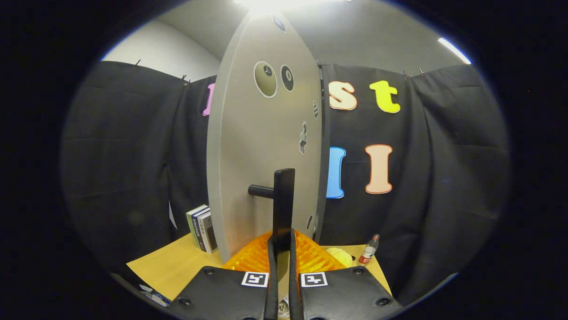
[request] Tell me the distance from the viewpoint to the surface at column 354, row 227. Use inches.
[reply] I'd say 28.8 inches.
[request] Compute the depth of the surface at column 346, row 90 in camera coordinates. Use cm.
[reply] Maybe 76.0 centimeters.
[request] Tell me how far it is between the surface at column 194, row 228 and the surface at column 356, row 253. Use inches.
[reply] About 33.9 inches, straight-line.
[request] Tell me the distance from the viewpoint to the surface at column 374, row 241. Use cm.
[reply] That's 50.8 centimeters.
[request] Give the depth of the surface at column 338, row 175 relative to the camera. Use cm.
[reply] Maybe 76.2 centimeters.
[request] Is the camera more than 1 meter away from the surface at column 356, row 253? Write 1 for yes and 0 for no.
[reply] 0
